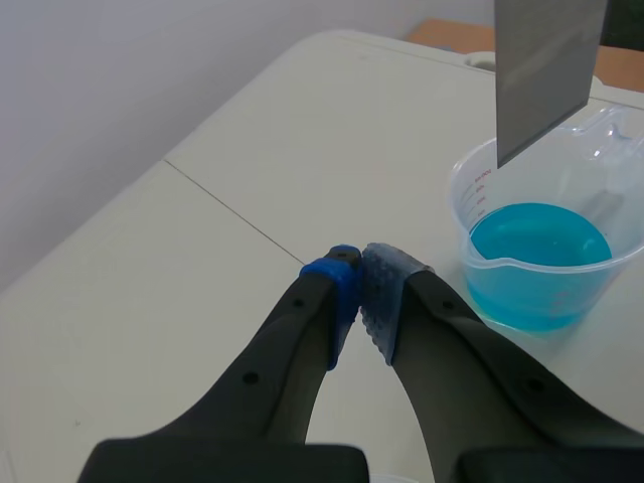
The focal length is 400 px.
Input: Depth estimate for the spot at pixel 331,352, please. I need it in centimetres.
Output: about 9.6 cm
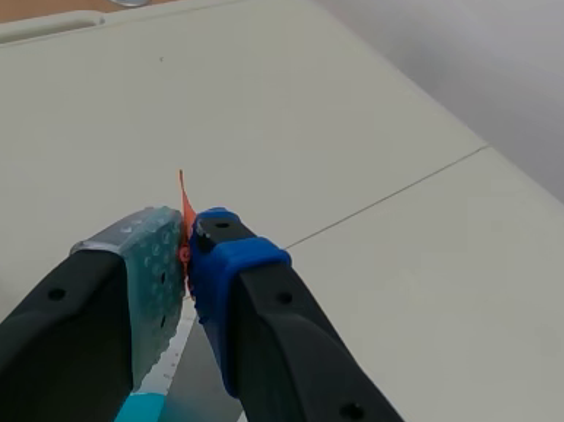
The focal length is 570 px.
Input: Depth estimate for the spot at pixel 387,205, please. I need it in centimetres.
Output: about 41.6 cm
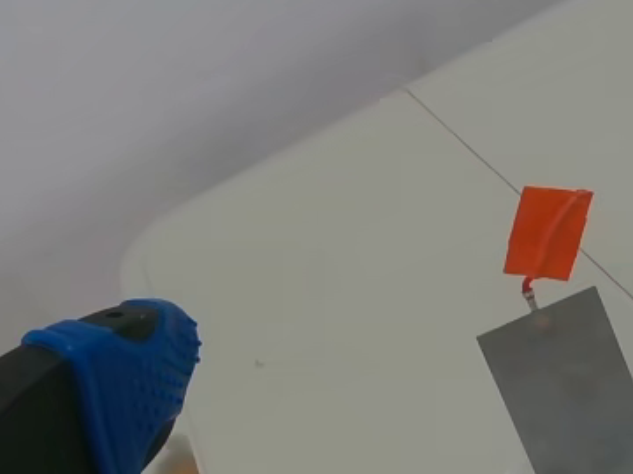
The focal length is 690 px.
Input: Depth estimate for the spot at pixel 487,341, please. I need it in centimetres.
Output: about 22.9 cm
